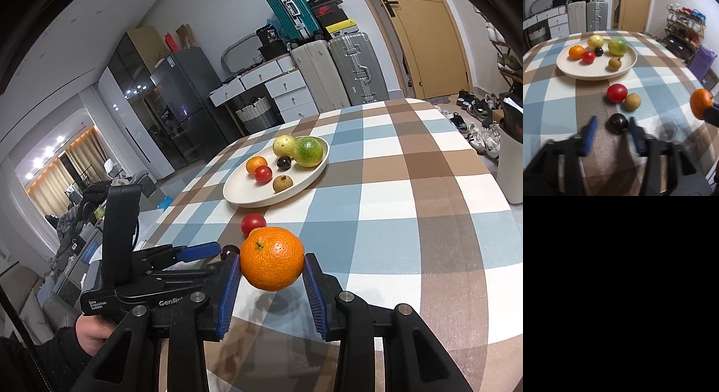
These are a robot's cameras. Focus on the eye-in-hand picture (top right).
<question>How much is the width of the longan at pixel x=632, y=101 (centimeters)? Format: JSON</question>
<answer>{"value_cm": 2.4}</answer>
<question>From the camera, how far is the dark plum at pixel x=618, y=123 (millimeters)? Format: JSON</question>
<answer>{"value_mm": 111}</answer>
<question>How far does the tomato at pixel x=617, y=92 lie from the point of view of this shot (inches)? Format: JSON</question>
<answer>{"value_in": 5.4}</answer>
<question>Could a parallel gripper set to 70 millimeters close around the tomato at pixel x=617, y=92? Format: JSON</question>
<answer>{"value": true}</answer>
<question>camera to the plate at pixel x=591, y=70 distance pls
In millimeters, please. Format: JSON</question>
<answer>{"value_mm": 194}</answer>
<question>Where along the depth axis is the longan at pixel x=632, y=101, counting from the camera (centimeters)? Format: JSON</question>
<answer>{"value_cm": 13.0}</answer>
